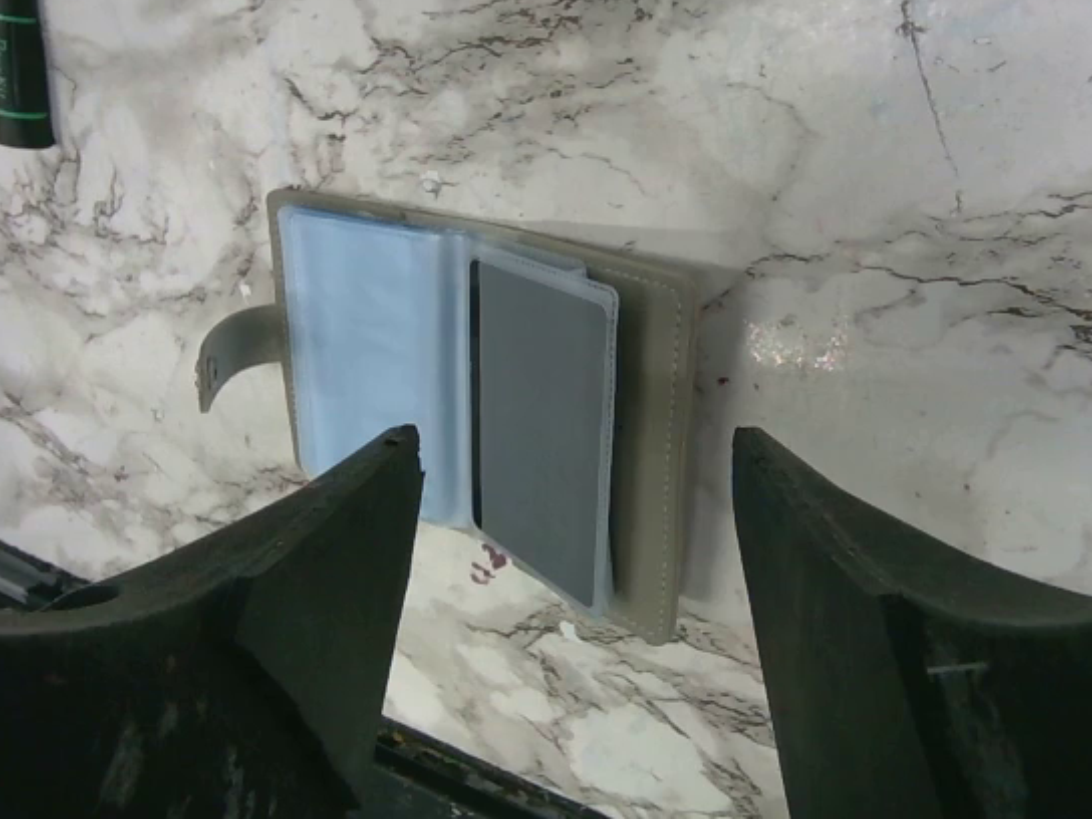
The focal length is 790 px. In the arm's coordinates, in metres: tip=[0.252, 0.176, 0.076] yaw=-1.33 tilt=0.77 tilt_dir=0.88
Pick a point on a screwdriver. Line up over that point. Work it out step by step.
Screwdriver: pixel (21, 91)
Going straight down, the gripper lands at: (681, 375)
Error right in the picture ≈ -0.277 m
Error up in the picture ≈ 0.075 m
Picture right, in the arm's axes = (cos(yaw), sin(yaw)) = (cos(-1.33), sin(-1.33)) = (0.238, -0.971)
Picture up, in the arm's axes = (-sin(yaw), cos(yaw)) = (0.971, 0.238)
Move = error right * picture right + error up * picture up = -0.277 * (0.238, -0.971) + 0.075 * (0.971, 0.238) = (0.007, 0.287) m
Goal = tip + move = (0.252, 0.176) + (0.007, 0.287) = (0.259, 0.463) m
Distance to move = sqrt(0.007^2 + 0.287^2) = 0.287 m
Lined up before the move (within 0.02 m)? 0.287 >= 0.02, so no
